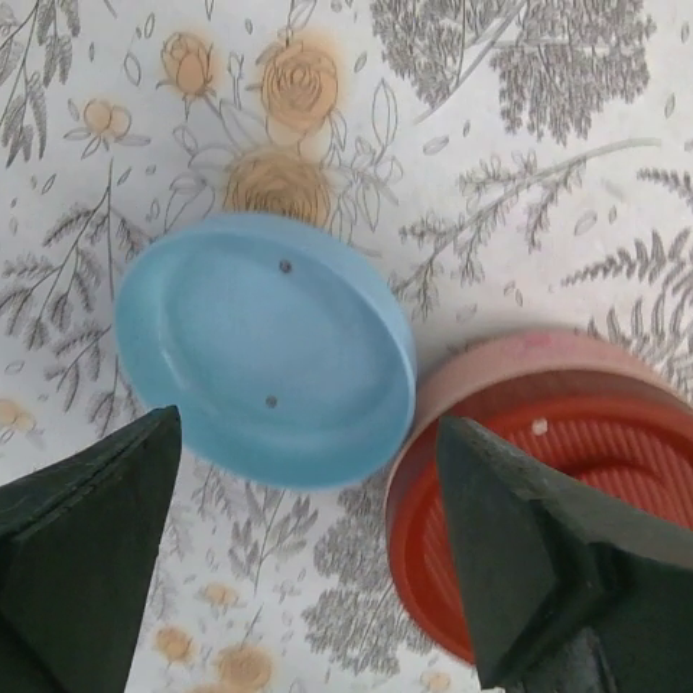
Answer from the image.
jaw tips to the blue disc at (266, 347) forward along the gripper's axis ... 7.5 cm
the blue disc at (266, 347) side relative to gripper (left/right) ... Left
